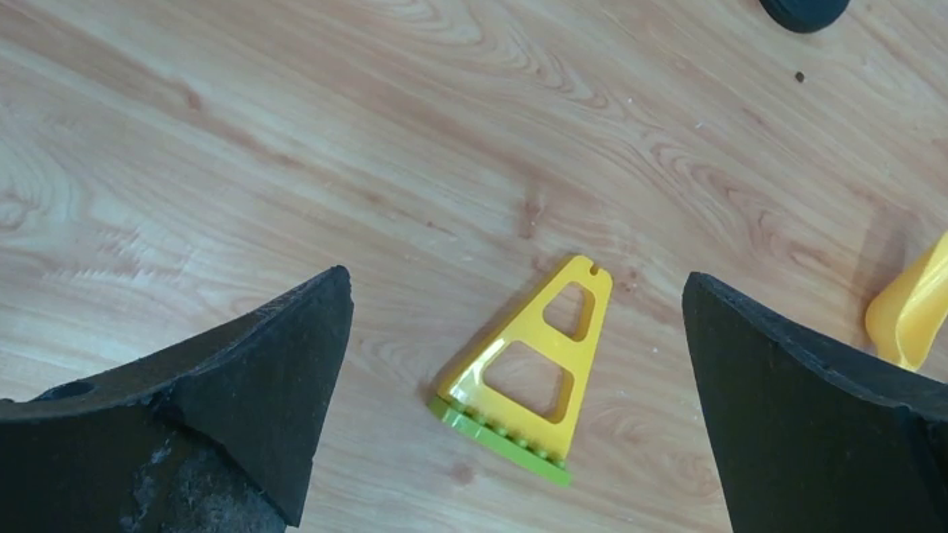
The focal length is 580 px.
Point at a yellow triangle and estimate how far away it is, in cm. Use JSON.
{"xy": [517, 424], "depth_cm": 37.2}
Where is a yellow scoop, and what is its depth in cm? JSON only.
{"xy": [905, 314], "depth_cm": 47.7}
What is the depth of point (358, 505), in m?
0.342
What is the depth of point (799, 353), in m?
0.095
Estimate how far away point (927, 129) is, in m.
0.561
